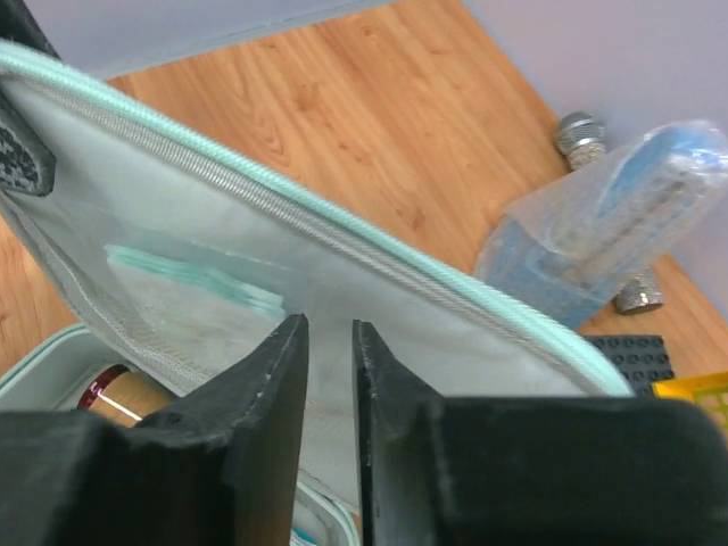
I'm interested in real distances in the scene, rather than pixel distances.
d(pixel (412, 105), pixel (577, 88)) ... 18.8 centimeters.
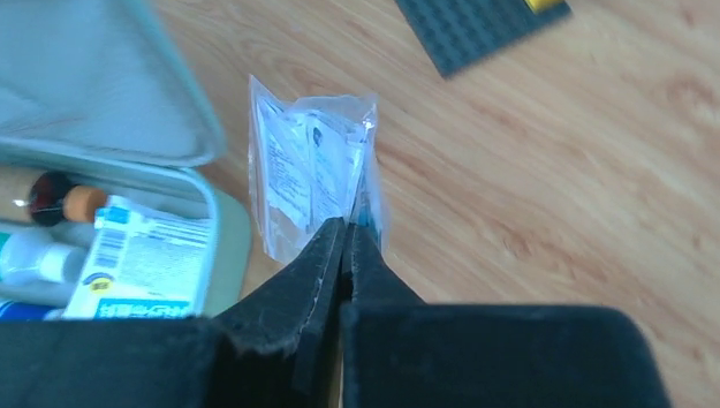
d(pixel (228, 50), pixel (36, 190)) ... 19.3 centimeters.
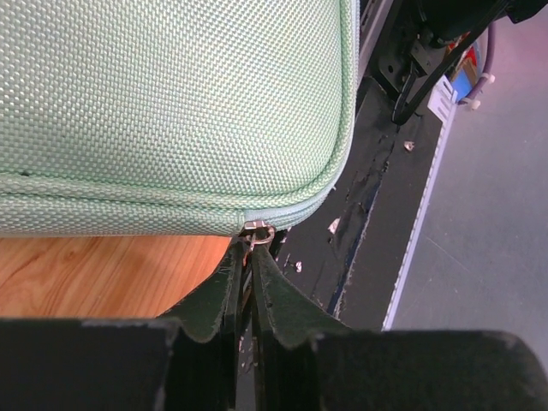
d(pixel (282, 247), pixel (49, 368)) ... 21.4 centimeters.
